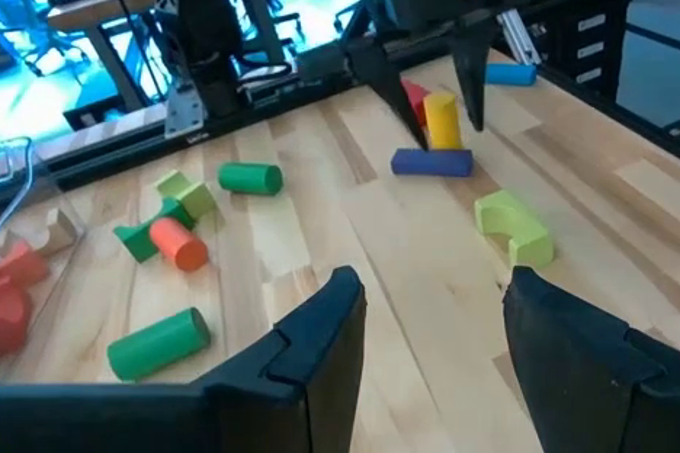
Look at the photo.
**If the green cylinder at (167, 341) were moved slightly leftward in the frame, would it get farther from the yellow cylinder at (438, 102) in the image?**
Yes

**To push the green cylinder at (167, 341) off the nearer of the photo's left and right edges, which side of it do I poke, left or right?**
Right

